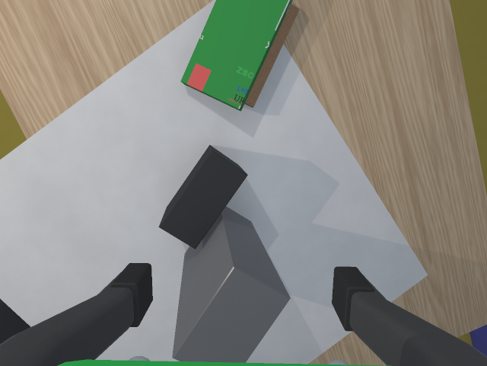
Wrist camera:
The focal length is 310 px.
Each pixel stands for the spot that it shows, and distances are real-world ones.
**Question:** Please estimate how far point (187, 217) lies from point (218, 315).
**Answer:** about 11 centimetres

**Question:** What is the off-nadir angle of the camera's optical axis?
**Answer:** about 13°

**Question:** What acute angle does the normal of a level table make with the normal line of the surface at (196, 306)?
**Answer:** about 90°

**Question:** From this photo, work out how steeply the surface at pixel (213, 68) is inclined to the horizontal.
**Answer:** about 15°

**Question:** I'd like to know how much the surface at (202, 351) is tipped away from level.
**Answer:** about 0°

